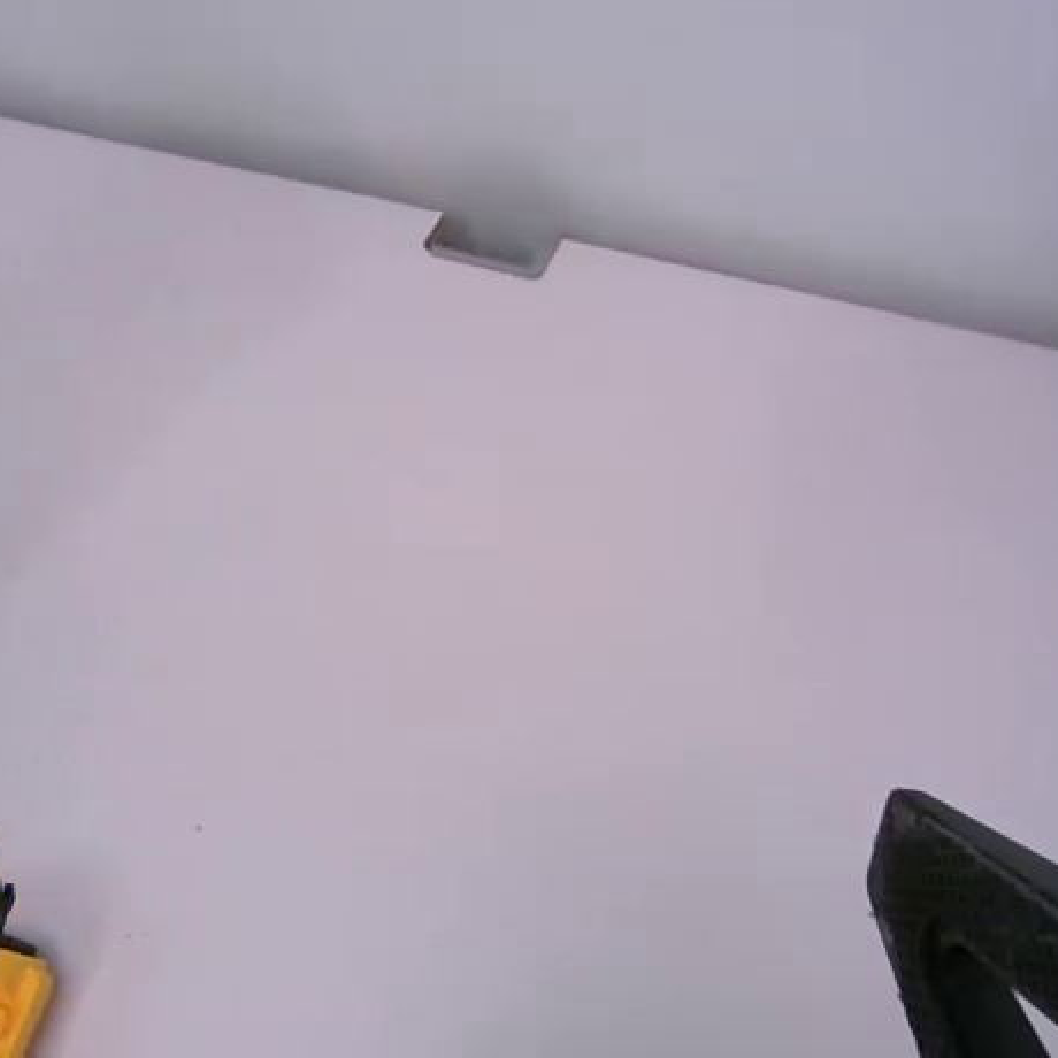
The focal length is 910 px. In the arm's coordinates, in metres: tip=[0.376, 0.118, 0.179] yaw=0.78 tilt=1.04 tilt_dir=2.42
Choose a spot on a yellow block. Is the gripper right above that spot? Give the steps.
Yellow block: pixel (14, 990)
Going straight down, the gripper lands at: (520, 1021)
Offset right in the image ≈ -0.154 m
Offset up in the image ≈ 0.008 m
Image right, in the arm's axes = (cos(yaw), sin(yaw)) = (cos(0.78), sin(0.78)) = (0.711, 0.703)
Image up, in the arm's axes = (-sin(yaw), cos(yaw)) = (-0.703, 0.711)
Move = offset right * image right + offset up * image up = -0.154 * (0.711, 0.703) + 0.008 * (-0.703, 0.711) = (-0.115, -0.103) m
Goal = tip + move = (0.376, 0.118) + (-0.115, -0.103) = (0.261, 0.015) m
Distance to move = sqrt((-0.115)^2 + (-0.103)^2) = 0.154 m
Lined up (within 0.02 m)? 0.154 >= 0.02, so no
